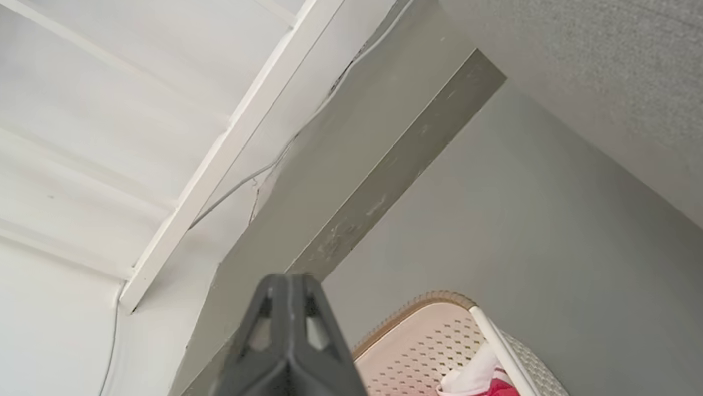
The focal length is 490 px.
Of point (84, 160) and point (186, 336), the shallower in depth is point (84, 160).
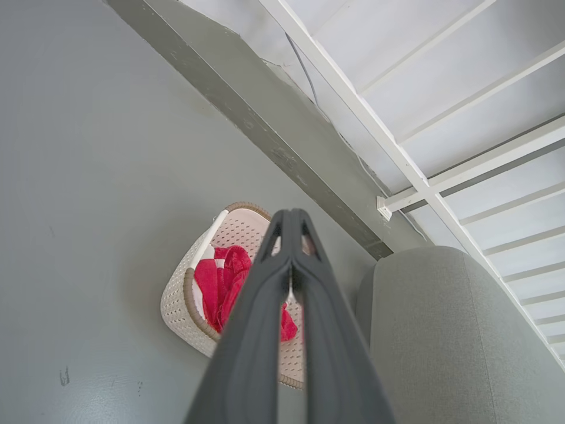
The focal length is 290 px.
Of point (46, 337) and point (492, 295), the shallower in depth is point (46, 337).
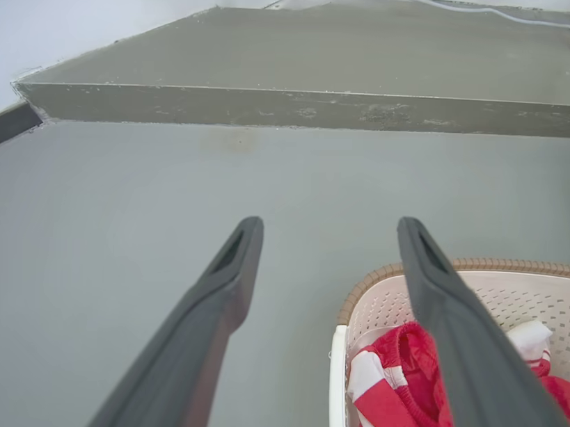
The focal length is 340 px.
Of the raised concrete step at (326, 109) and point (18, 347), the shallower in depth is point (18, 347).
